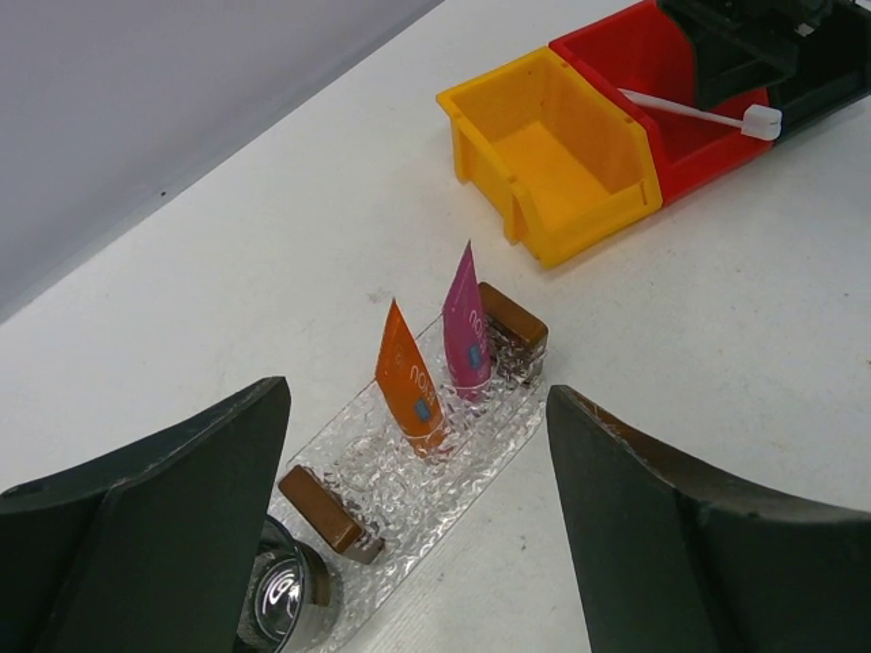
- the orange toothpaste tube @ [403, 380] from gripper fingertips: 13.8 cm.
